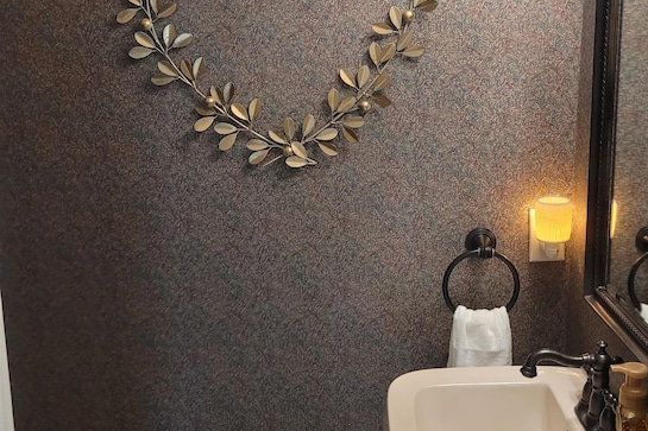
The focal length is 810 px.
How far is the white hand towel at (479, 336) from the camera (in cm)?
193.3
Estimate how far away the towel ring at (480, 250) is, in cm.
197.7
